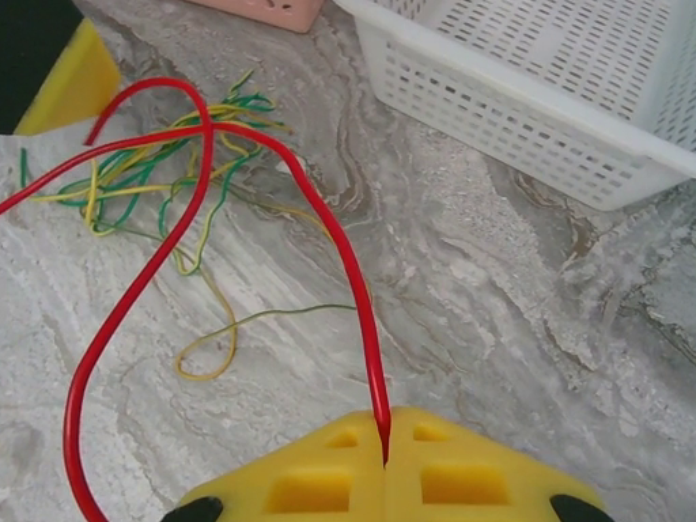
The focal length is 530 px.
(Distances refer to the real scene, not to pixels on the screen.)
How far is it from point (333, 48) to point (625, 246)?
26.0 centimetres

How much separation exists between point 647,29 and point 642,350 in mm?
301

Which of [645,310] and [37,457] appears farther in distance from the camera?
[645,310]

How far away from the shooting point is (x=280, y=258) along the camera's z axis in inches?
12.80

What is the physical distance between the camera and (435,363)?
0.996 feet

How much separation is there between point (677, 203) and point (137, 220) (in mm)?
369

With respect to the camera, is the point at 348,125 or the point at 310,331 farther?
the point at 348,125

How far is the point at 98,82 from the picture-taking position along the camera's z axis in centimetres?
15.4

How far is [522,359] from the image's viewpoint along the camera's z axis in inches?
12.14

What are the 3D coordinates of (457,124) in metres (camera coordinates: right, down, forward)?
(0.073, -0.091, 0.346)

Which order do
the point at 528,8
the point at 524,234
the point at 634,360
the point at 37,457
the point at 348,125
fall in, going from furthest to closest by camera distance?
the point at 528,8, the point at 348,125, the point at 524,234, the point at 634,360, the point at 37,457

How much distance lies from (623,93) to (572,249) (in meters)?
0.157

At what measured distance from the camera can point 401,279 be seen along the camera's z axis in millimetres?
325

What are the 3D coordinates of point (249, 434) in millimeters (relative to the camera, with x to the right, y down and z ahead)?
(-50, 89, 280)

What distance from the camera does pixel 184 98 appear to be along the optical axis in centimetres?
37.2

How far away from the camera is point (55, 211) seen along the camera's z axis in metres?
0.327

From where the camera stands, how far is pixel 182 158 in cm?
35.0

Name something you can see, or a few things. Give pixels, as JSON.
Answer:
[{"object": "red cable", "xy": [350, 256]}]
